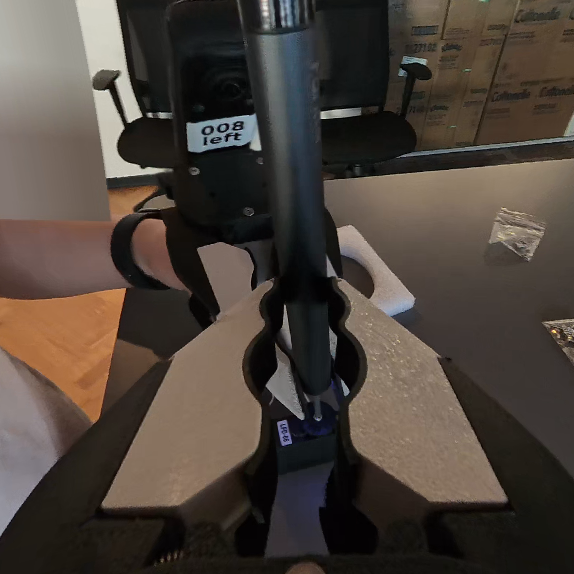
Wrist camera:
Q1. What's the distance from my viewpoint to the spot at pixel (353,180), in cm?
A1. It's about 49.5 cm away.

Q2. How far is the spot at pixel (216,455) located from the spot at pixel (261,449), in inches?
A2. ~0.3 in

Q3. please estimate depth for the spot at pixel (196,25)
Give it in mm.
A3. The spot at pixel (196,25) sits about 165 mm away.

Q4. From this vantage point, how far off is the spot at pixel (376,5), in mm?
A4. Depth: 2022 mm.

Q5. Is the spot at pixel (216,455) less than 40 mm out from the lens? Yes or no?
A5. No.

